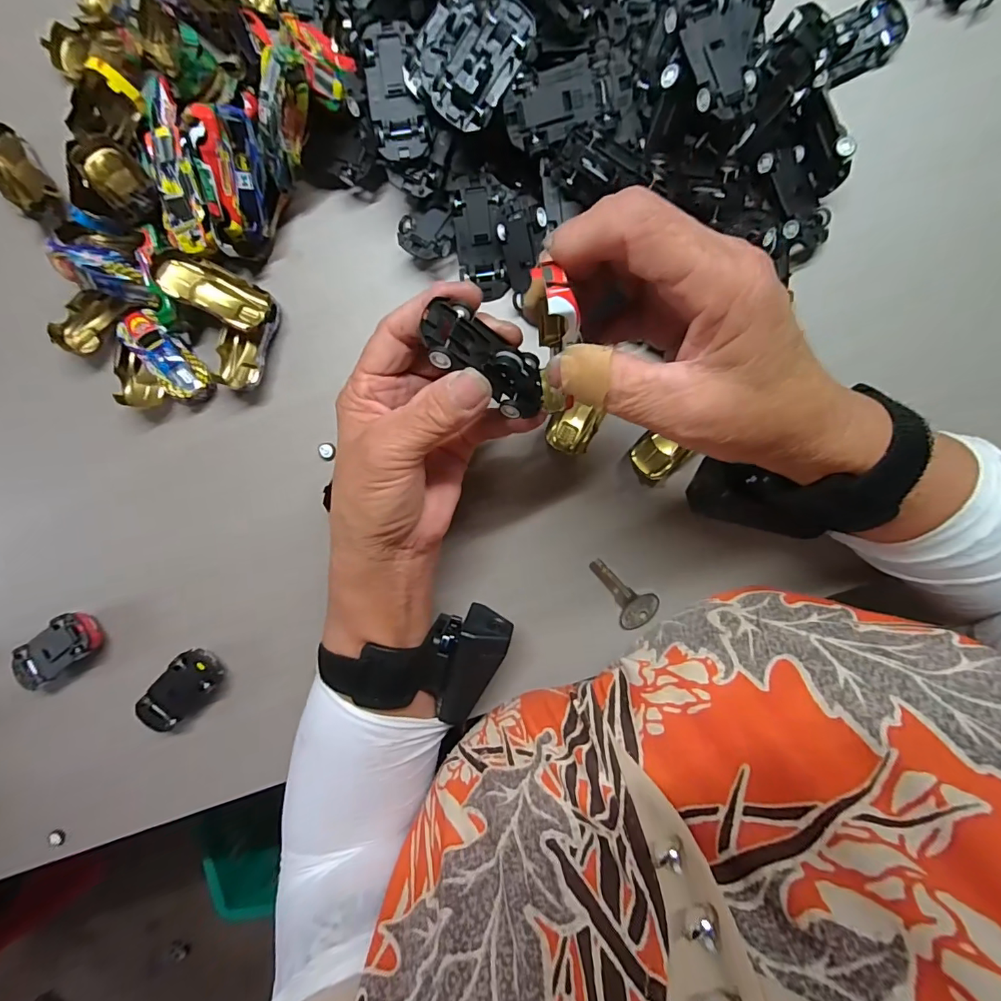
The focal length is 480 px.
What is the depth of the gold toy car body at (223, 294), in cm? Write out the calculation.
Endpoints: (160, 265), (271, 320)
Real size ≈ 7.6 cm
Size in pixels = √((271 - 160)² + (320 - 265)²) = 124 px
Distance from the camera = focal length · real size / size in pixels = 480 · 7.6 / 124 = 29.4 cm
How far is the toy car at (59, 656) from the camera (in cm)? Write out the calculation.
Endpoints: (17, 683), (97, 619)
Real size ≈ 7.1 cm
Size in pixels = √((97 - 17)² + (683 - 619)²) = 102 px
Distance from the camera = focal length · real size / size in pixels = 480 · 7.1 / 102 = 33.4 cm
